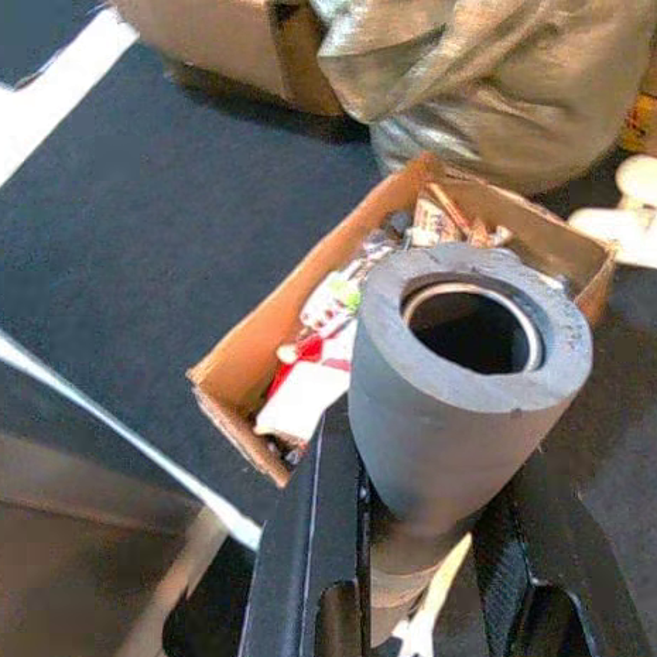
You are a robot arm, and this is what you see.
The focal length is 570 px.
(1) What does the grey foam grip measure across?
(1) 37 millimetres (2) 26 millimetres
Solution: 2
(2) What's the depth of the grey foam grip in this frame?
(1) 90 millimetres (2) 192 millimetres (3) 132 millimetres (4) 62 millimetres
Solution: 4
